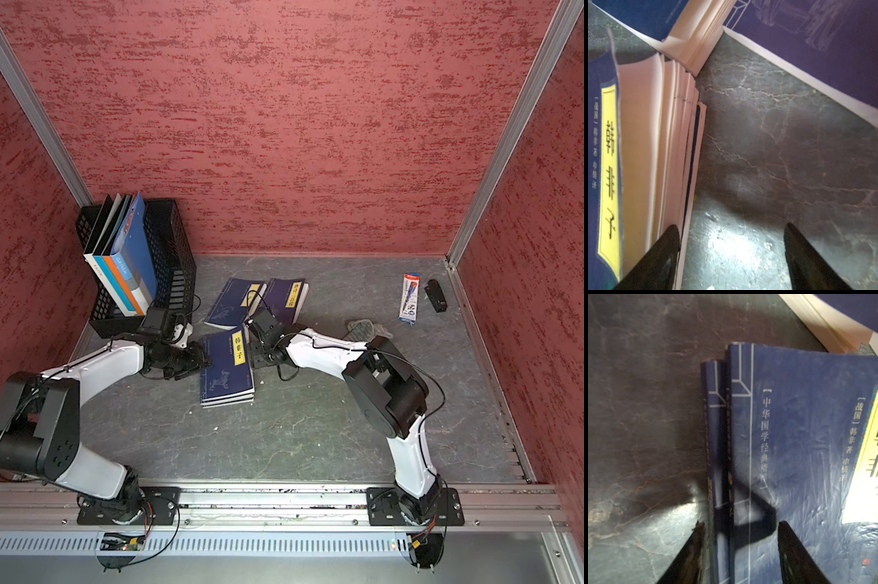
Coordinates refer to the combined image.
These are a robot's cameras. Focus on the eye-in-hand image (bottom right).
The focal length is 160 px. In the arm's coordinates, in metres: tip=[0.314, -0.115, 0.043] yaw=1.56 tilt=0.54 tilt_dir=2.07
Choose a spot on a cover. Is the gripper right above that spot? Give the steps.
Cover: at (813, 457)
Where the gripper would land: (743, 530)
Gap right in the image: about 0.045 m
Gap up in the image: about 0.037 m
Image right, in the arm's axes = (cos(yaw), sin(yaw)) = (cos(1.56), sin(1.56)) = (0.011, 1.000)
Image up, in the arm's axes = (-sin(yaw), cos(yaw)) = (-1.000, 0.011)
Move = gap right * image right + gap up * image up = 0.045 * (0.011, 1.000) + 0.037 * (-1.000, 0.011) = (-0.037, 0.045) m
New position = tip + move = (0.314, -0.115) + (-0.037, 0.045) = (0.277, -0.070) m
Distance to move = sqrt((-0.037)^2 + 0.045^2) = 0.058 m
Lined up (within 0.02 m)? 0.058 >= 0.02, so no
